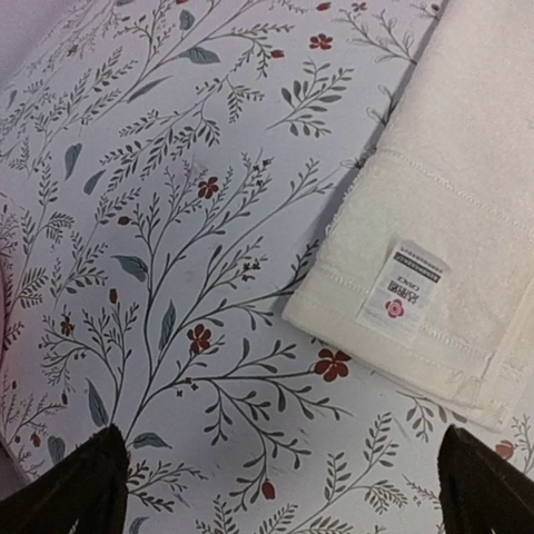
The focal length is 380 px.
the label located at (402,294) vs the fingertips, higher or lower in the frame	higher
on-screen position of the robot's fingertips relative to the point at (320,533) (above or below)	above
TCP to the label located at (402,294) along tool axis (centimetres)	9.9
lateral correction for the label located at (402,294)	right
